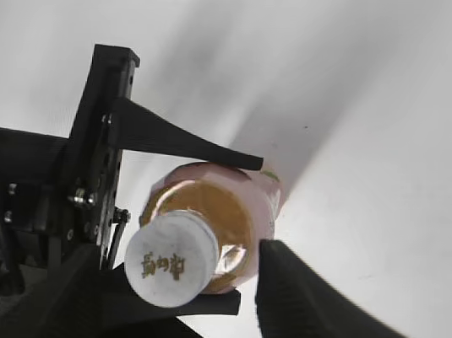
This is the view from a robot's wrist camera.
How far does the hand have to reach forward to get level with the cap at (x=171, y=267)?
1.3 centimetres.
